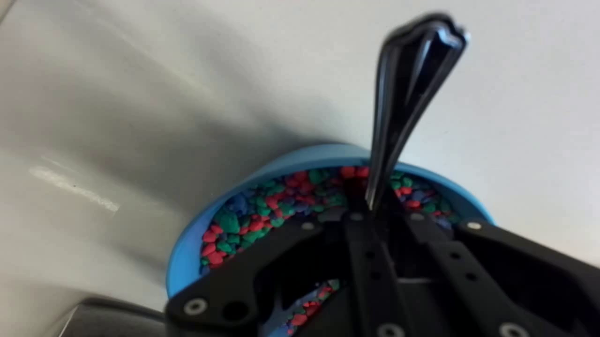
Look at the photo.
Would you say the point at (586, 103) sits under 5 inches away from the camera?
No
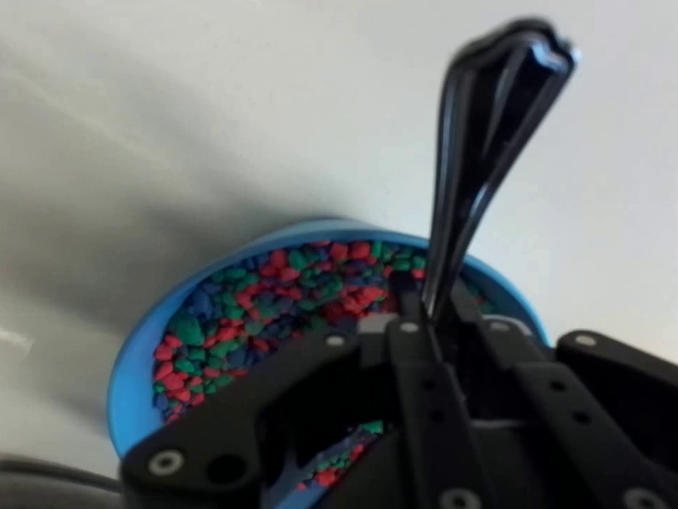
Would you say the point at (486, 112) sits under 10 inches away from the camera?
Yes
